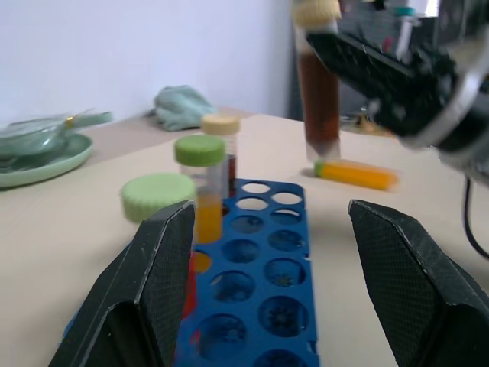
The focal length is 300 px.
The straight-line distance between the yellow tube seen at (355, 173) and the blue rack seen at (255, 317) is 30cm.
From the viewpoint of this photo, the blue rack seen at (255, 317) is 16cm away.
The distance from the camera to the yellow tube seen at (355, 173) is 41cm.
The true width of the yellow tube seen at (355, 173) is 3cm.
In real life, the yellow tube seen at (355, 173) is about 11cm long.
